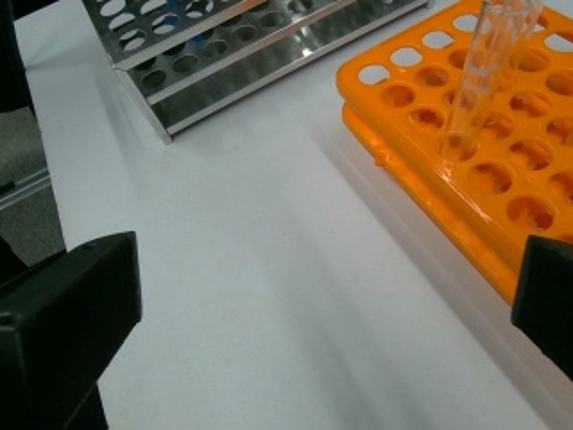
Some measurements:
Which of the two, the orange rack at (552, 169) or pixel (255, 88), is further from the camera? pixel (255, 88)
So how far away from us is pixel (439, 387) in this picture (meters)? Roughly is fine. 0.18
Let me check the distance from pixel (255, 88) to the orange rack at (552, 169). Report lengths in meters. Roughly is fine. 0.20
